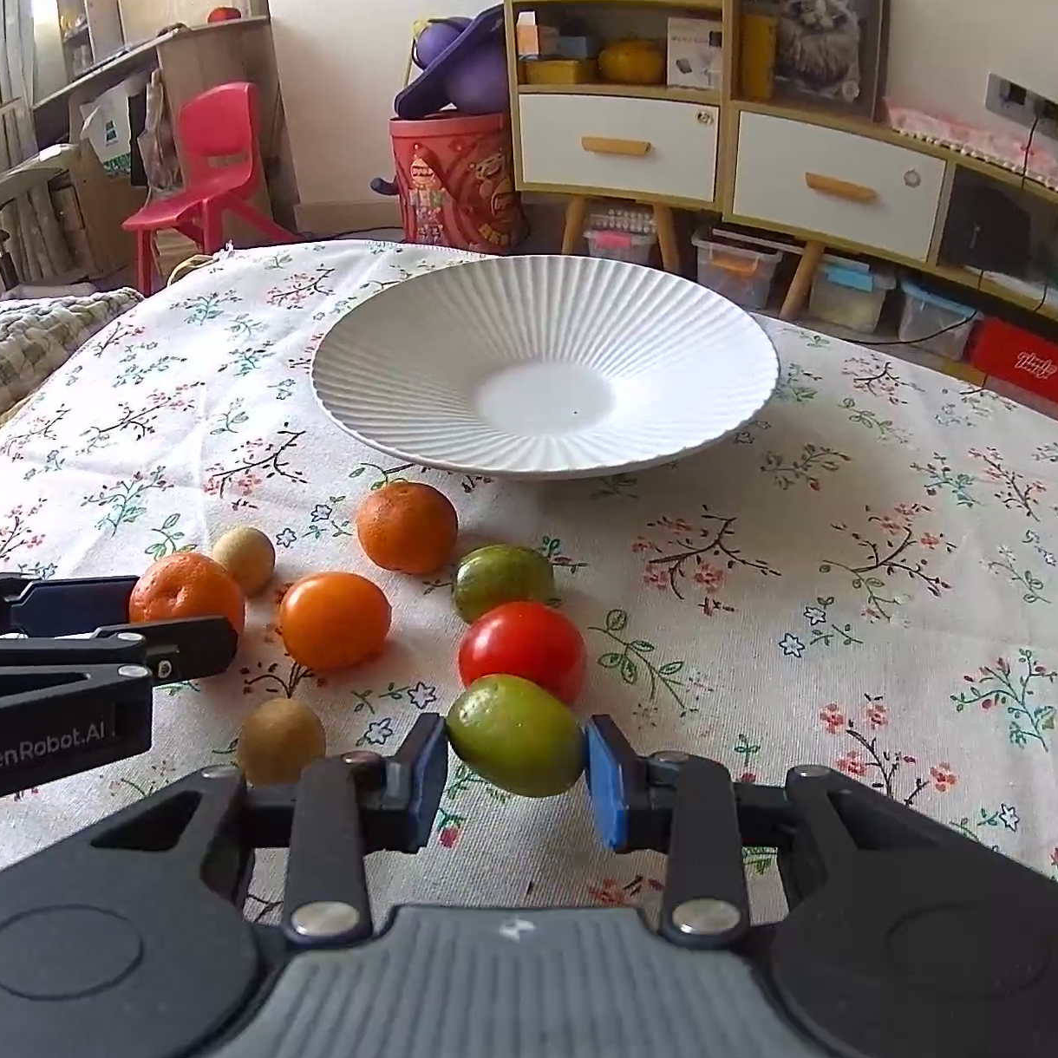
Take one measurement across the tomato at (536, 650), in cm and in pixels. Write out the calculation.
True span ≈ 3.7 cm
Endpoints: (461, 636), (585, 660)
Span in the image = √((585 − 461)² + (660 − 636)²) = 126 px
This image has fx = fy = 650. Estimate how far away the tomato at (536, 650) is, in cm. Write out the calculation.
Distance from the camera = focal length × true span / span in the image = 650 × 3.7 / 126 = 19.1 cm
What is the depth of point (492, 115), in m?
1.01
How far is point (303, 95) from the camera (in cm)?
128.7
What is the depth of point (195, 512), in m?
0.27
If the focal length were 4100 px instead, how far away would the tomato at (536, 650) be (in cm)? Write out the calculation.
Distance from the camera = focal length × true span / span in the image = 4100 × 3.7 / 126 = 120.4 cm
